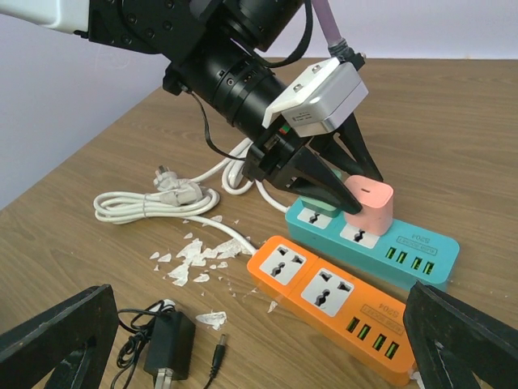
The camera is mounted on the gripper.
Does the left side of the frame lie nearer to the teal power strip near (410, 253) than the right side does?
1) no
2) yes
1) no
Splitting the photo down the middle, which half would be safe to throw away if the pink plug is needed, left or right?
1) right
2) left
2) left
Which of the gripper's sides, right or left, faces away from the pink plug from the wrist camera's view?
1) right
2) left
2) left
